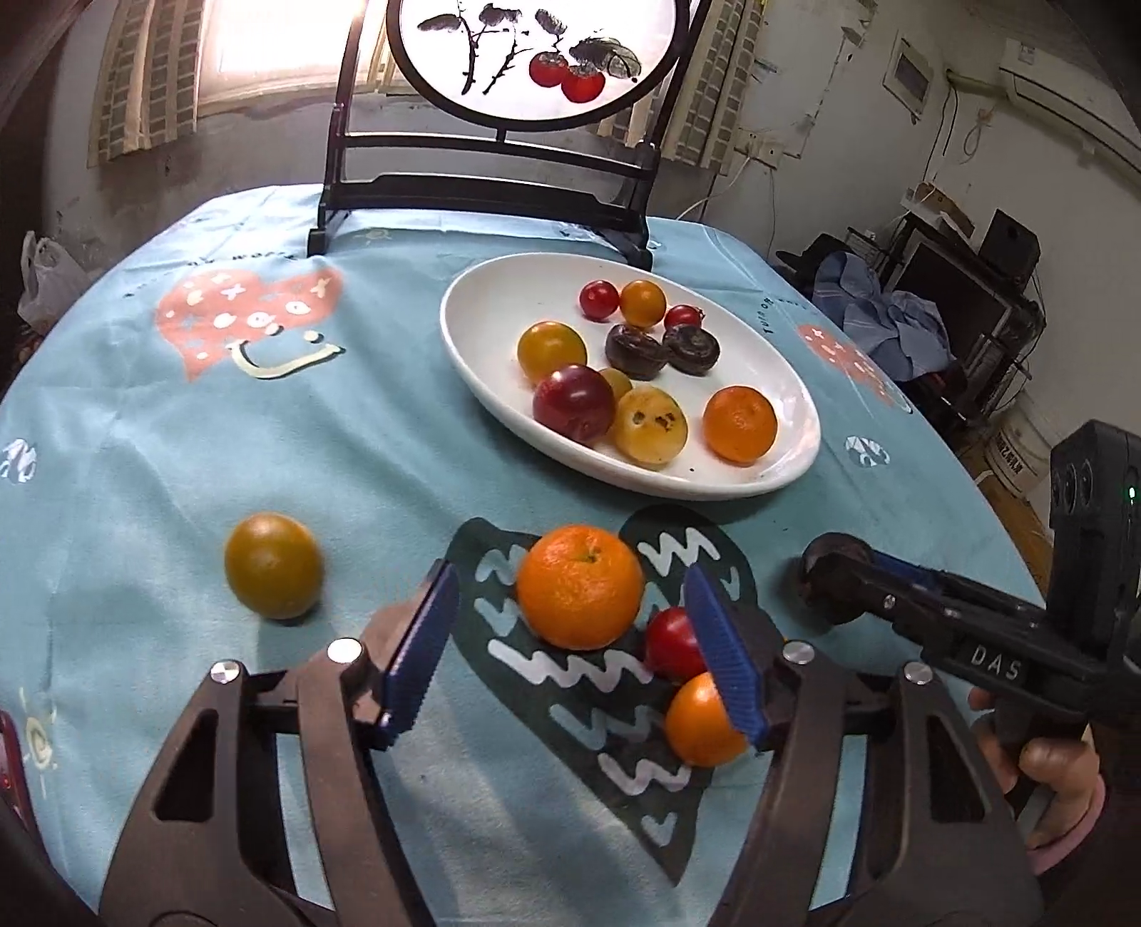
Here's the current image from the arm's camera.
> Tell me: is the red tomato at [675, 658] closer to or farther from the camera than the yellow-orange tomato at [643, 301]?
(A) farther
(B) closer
(B)
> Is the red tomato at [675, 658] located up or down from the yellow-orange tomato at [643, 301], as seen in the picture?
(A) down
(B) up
(A)
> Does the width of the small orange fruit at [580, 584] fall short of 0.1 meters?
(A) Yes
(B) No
(A)
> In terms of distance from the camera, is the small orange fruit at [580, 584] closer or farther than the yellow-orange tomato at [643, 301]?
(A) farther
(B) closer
(B)
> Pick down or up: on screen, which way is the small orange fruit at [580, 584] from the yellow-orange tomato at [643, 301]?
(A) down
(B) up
(A)
